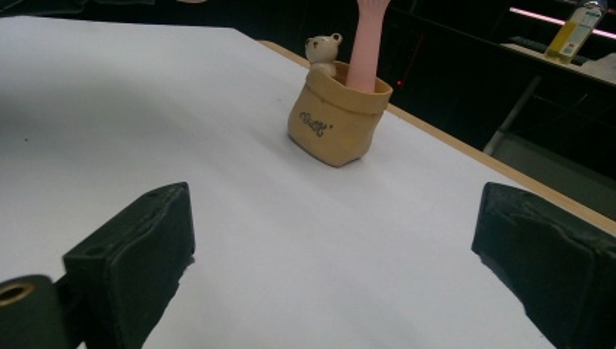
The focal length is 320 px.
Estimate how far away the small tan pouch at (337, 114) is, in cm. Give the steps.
True size ≈ 7.5 cm
Edge pixels: (299, 97), (373, 130)
Apparent size = √((373 − 299)² + (130 − 97)²) = 81 px
Depth = focal length × true size / apparent size = 320 × 7.5 / 81 = 29.6 cm
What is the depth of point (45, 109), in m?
0.260
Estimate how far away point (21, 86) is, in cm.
27.9
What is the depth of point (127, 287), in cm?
5.9
